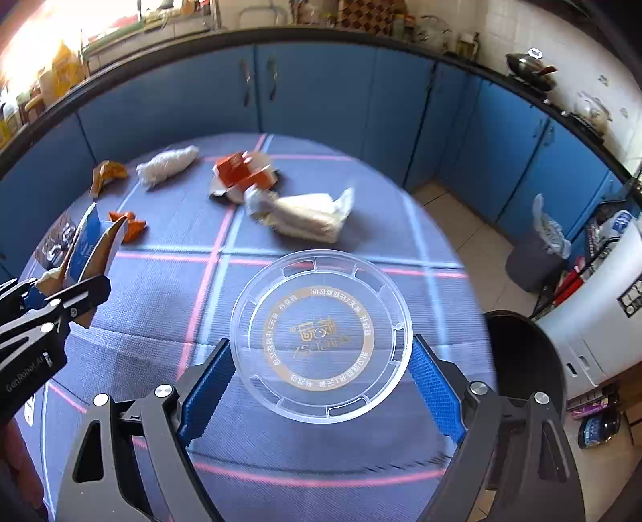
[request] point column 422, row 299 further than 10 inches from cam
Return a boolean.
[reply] False
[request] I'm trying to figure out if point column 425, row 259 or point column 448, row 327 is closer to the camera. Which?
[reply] point column 448, row 327
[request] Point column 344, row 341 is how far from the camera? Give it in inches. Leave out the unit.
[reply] 4.7
